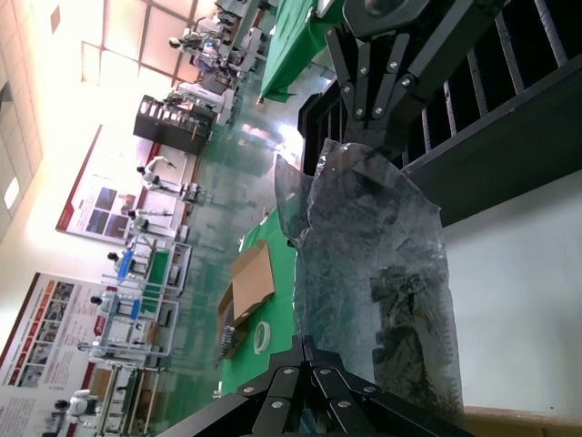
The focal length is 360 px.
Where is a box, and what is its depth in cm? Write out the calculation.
Position in the image: (251, 287)
Opposite edges: (234, 334), (264, 242)
Size in pixels = √((264 − 234)² + (334 − 242)²) = 97 px
Real size ≈ 33.3 cm
Distance from the camera = focal length × real size / size in pixels = 360 × 33.3 / 97 = 123.6 cm
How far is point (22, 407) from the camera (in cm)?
569.6
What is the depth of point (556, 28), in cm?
35.9
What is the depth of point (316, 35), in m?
1.586
